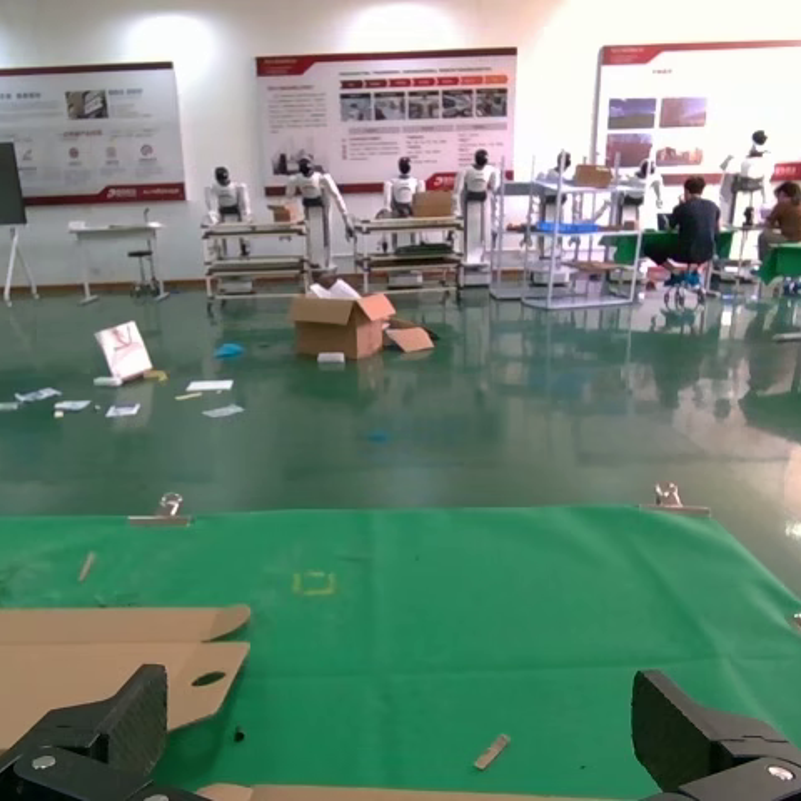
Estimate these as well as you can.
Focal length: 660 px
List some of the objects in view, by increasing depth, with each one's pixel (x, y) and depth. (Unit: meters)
small cardboard scrap: [124, 349]; 3.831 m
flattened brown cardboard box: [352, 329]; 4.152 m
wall poster board: [354, 115]; 6.352 m
white humanoid robot: [317, 191]; 6.389 m
white humanoid robot: [227, 201]; 6.432 m
white humanoid robot: [473, 186]; 6.512 m
white desk: [147, 232]; 6.539 m

